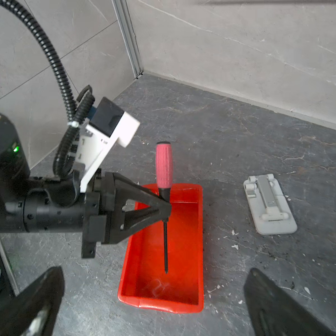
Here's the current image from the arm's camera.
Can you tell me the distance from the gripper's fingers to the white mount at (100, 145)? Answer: 12.2 centimetres
